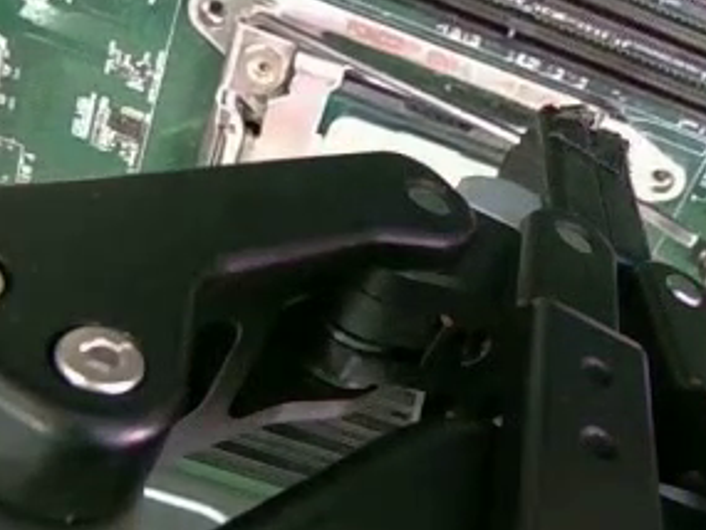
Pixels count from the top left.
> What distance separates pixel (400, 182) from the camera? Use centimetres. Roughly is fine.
Approx. 11 cm
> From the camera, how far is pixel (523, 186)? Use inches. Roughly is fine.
Approx. 6 in
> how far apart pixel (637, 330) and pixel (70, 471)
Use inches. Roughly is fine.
Approx. 3 in
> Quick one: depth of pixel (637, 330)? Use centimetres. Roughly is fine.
Approx. 12 cm
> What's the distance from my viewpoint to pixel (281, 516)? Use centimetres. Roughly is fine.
Approx. 8 cm
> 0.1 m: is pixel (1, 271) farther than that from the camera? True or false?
False
